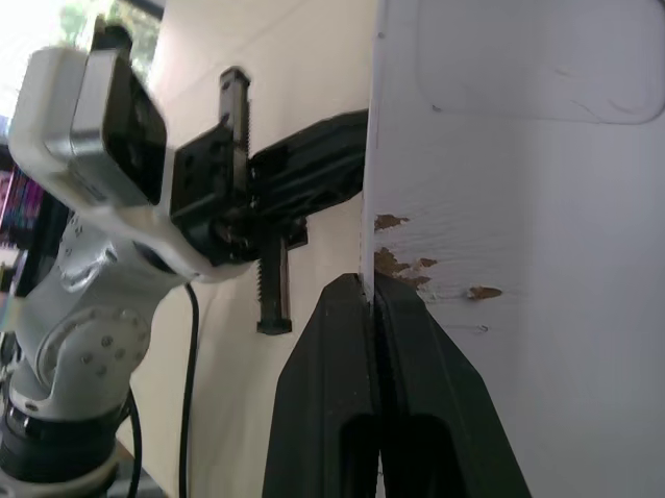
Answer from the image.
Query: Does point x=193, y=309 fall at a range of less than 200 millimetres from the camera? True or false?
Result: False.
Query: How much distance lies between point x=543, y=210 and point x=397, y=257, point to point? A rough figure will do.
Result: 42 millimetres.
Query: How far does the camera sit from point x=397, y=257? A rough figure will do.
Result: 110 millimetres.
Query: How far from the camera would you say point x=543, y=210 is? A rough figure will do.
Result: 112 millimetres.
